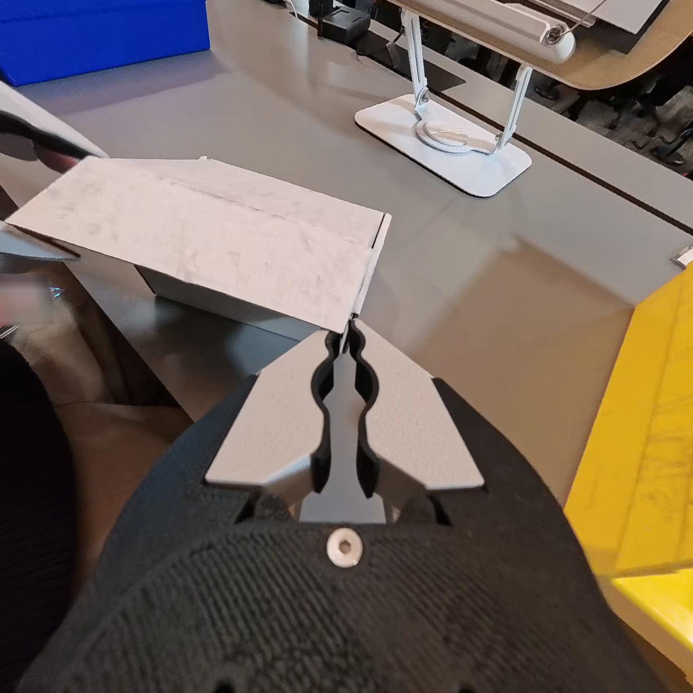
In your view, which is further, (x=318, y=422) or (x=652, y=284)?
(x=652, y=284)

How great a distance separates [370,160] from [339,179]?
64 millimetres

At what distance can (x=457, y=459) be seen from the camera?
69 mm

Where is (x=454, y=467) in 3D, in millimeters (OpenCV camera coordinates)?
(25, 28, 67)

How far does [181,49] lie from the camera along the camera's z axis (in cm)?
41.8

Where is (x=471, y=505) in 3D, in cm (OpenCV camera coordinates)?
(2.6, 3.3, 6.0)

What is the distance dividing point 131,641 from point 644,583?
19.6 centimetres

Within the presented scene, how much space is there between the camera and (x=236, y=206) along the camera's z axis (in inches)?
5.67

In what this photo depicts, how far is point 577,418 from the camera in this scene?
0.733 ft

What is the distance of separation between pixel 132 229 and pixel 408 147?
1.229 ft

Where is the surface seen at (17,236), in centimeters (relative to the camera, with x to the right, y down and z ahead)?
(-16.3, -5.4, 14.4)

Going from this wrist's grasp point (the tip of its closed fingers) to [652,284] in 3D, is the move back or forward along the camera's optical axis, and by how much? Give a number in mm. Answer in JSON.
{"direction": "forward", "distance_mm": 167}

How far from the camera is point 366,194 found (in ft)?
1.07

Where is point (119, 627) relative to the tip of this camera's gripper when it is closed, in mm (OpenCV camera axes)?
(-32, 54, -111)

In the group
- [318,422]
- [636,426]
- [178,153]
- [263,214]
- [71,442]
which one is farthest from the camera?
[178,153]

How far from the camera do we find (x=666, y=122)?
2.69 metres

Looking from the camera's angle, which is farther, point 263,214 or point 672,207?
point 672,207

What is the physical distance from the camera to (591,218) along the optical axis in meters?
0.37

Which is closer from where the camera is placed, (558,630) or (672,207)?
(558,630)

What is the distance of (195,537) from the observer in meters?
0.05

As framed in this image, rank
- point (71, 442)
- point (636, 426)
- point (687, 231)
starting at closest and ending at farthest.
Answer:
point (636, 426) → point (71, 442) → point (687, 231)

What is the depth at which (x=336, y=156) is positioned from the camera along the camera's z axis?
0.35 meters

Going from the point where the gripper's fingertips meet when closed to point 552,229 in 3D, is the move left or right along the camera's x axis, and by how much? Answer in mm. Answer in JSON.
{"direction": "right", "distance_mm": 244}

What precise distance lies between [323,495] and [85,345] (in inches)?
11.14

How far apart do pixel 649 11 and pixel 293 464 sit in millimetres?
376

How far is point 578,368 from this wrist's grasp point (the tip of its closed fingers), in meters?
0.22

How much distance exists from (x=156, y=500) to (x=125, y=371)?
314 mm
